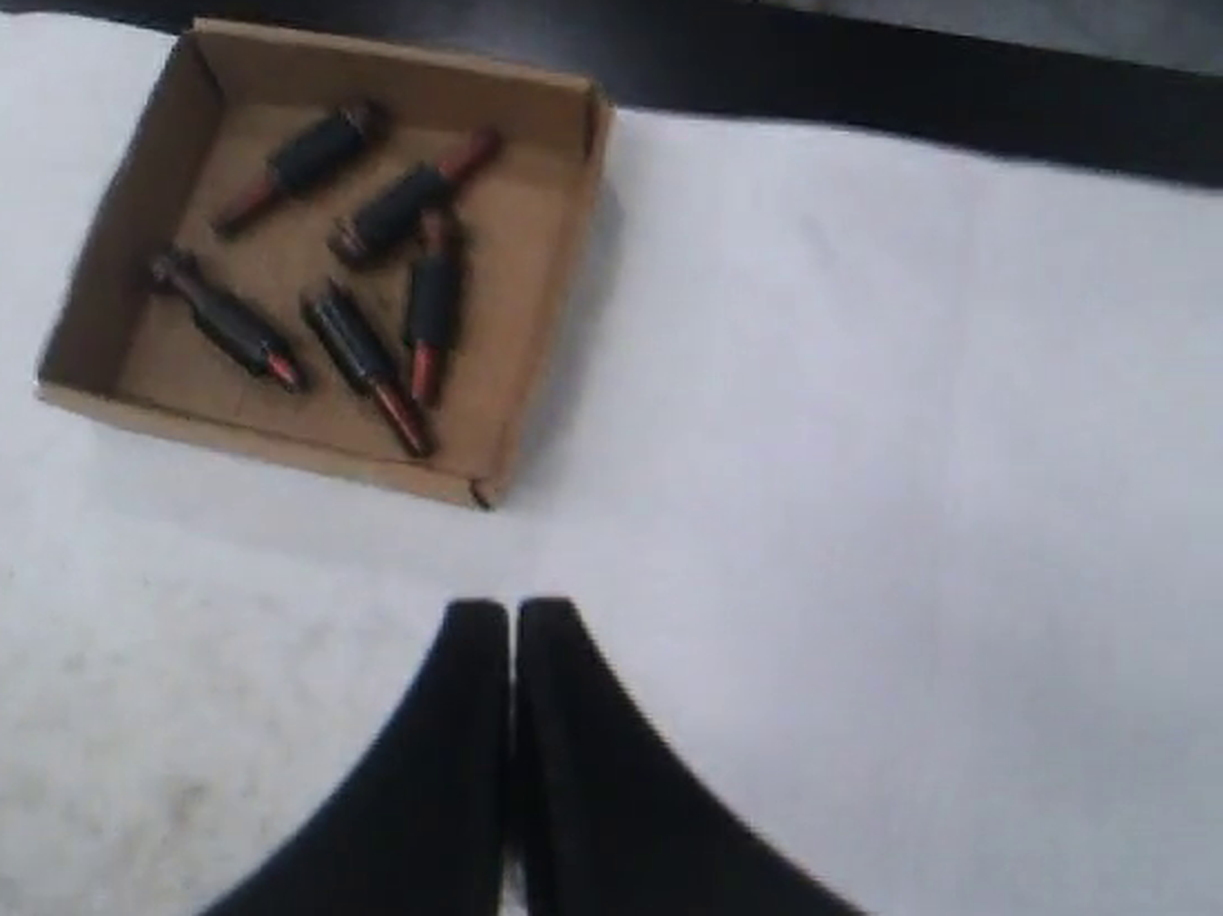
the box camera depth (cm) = 34.9
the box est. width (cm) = 17.5
